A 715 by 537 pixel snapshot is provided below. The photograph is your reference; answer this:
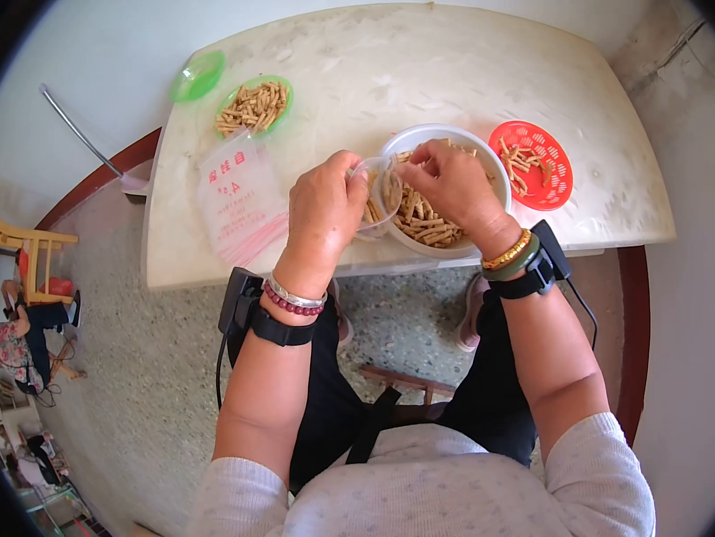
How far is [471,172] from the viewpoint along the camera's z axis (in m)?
0.242

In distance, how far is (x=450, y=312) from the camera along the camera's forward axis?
2.692 ft

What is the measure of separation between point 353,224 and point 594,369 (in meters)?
0.305

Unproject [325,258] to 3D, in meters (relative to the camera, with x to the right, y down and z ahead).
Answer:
(-0.027, -0.009, 0.238)

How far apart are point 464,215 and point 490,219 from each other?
25 mm

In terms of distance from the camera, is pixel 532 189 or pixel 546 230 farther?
pixel 532 189

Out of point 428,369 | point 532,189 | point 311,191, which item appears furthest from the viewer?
point 428,369

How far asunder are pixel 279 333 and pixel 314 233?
0.097 metres

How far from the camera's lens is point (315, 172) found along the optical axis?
238mm

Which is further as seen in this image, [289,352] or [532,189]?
[532,189]

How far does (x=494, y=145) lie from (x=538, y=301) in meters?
0.279

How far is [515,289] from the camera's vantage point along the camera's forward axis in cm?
23.7

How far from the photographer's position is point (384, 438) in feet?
1.096

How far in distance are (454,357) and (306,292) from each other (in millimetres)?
690

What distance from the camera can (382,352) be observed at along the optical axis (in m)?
0.818

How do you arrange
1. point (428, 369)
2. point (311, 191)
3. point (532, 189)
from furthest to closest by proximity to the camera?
point (428, 369)
point (532, 189)
point (311, 191)

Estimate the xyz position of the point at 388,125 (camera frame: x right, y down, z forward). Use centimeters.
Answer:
(5.2, -25.2, 43.5)

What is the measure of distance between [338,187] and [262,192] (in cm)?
23.2

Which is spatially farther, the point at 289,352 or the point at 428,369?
the point at 428,369

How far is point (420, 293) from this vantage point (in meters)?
0.832

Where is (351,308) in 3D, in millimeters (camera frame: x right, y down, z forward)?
(-19, 121, 837)

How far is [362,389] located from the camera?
80.6cm

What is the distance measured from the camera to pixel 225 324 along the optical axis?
26.7 centimetres
